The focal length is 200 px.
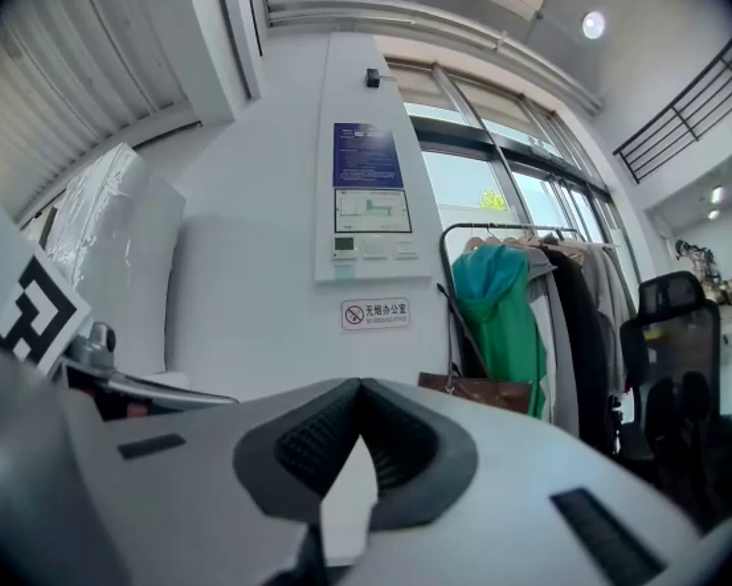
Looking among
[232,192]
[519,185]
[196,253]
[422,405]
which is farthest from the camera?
[519,185]

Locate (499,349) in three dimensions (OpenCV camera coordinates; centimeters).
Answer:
(47.1, 20.5, 62.3)

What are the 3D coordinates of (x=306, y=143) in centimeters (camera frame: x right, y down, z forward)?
(-28.8, -73.0, 80.1)

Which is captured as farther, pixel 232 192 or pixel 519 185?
pixel 519 185

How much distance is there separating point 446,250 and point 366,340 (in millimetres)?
453

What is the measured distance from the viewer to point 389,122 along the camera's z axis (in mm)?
870

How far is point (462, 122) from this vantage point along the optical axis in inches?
59.49

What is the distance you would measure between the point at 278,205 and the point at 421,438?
86.5 cm

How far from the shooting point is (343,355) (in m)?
0.655

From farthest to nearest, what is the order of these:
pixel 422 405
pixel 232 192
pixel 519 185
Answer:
pixel 519 185
pixel 232 192
pixel 422 405

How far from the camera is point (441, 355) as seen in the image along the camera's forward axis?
26.91 inches

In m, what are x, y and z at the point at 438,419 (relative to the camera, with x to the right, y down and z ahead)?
(0.027, 0.047, 0.065)

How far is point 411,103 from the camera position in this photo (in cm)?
148.7

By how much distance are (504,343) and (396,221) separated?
23.09 inches

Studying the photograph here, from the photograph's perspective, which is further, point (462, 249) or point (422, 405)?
point (462, 249)

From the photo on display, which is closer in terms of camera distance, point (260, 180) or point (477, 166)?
point (260, 180)

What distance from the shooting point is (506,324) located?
60.1cm

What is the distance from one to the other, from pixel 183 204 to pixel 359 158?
0.780 metres

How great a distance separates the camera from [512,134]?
156.9 centimetres

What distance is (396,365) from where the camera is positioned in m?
0.667

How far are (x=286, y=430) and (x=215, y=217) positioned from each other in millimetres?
948

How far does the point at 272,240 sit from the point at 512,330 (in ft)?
2.992

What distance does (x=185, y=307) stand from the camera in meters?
0.596
